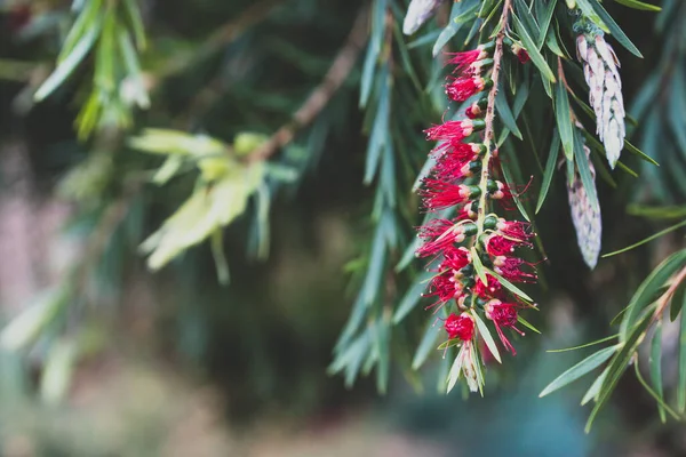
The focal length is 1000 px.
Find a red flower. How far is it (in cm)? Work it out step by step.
Position in the image: (445, 194)
Endpoints: (420, 194), (478, 193)
Span in pixels = sqrt((478 - 420)^2 + (194 - 193)^2) = 58 px
Actual span ≈ 2.4 cm
Depth = focal length * actual span / span in pixels = 1000 * 2.4 / 58 = 41.4 cm
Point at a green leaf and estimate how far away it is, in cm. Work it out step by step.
Position in the image: (619, 366)
Endpoints: (585, 431), (649, 309)
Span in pixels = sqrt((649 - 585)^2 + (431 - 309)^2) = 138 px
Actual span ≈ 5.7 cm
Depth = focal length * actual span / span in pixels = 1000 * 5.7 / 138 = 41.3 cm
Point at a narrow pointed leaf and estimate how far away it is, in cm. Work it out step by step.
Position in the image: (580, 369)
Endpoints: (539, 395), (617, 345)
Span in pixels = sqrt((617 - 539)^2 + (395 - 345)^2) = 93 px
Actual span ≈ 4.0 cm
Depth = focal length * actual span / span in pixels = 1000 * 4.0 / 93 = 43.0 cm
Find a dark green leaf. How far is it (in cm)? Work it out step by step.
Position in the image: (681, 367)
Endpoints: (681, 413), (683, 311)
Span in pixels = sqrt((683 - 681)^2 + (413 - 311)^2) = 102 px
Actual span ≈ 4.1 cm
Depth = focal length * actual span / span in pixels = 1000 * 4.1 / 102 = 40.2 cm
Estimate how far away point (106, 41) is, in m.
0.564
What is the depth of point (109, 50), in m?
0.566
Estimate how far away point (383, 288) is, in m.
0.583
